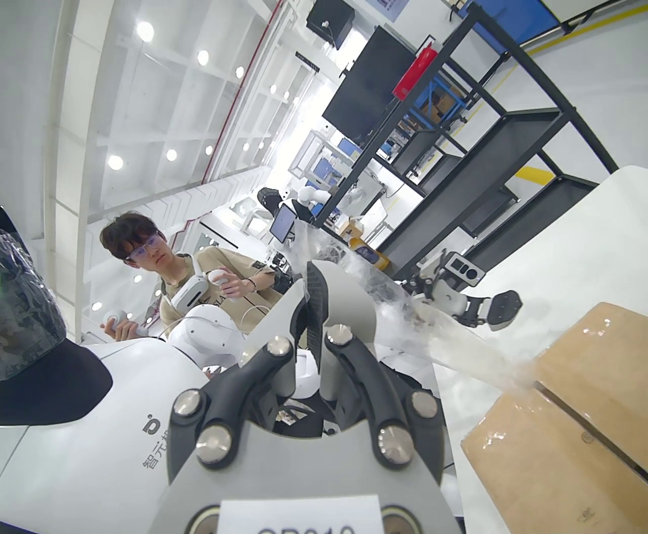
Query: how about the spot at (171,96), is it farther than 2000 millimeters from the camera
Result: Yes.
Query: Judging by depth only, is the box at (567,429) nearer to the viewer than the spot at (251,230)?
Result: Yes.
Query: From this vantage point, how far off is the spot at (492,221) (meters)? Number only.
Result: 1.420
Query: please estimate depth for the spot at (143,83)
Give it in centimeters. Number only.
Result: 296.0
